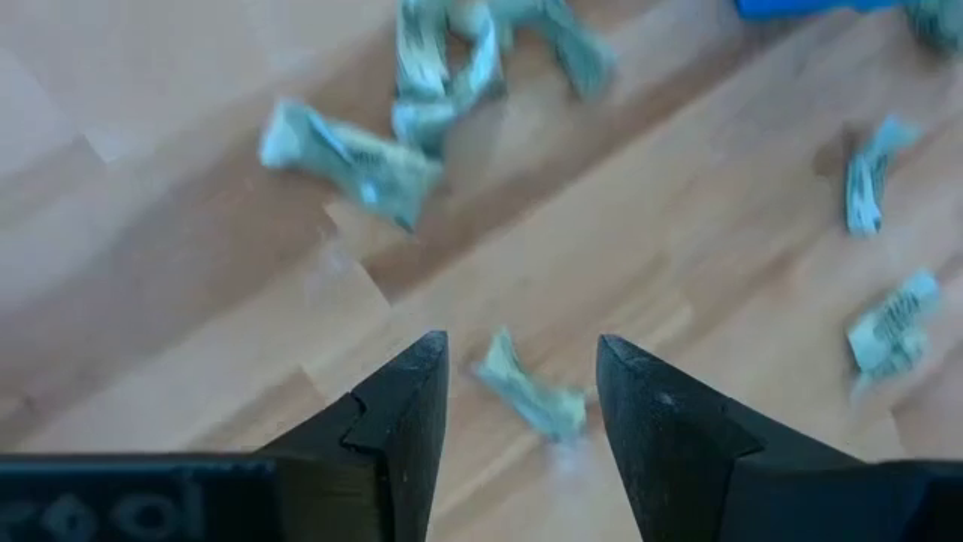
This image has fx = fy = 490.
For the fingers to point straight at the single loose sachet seen at 530,395, how much horizontal and vertical travel is needed?
=> 0.009 m to the right, 0.061 m down.
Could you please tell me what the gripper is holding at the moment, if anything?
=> The gripper does not appear to be holding anything, as its jaws are open.
How far in front of the tool tip does the single loose sachet seen at 530,395 sit along the tool axis, ignoring sideways offset?
=> 0.078 m.
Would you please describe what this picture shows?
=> A blurry view past two dark gripper fingers shows several small, crumpled pale green wrapped items scattered on a wooden surface, with part of a bright blue object at the top edge.
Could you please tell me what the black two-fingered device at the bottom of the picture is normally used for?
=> It is normally used for grasping and picking up objects.
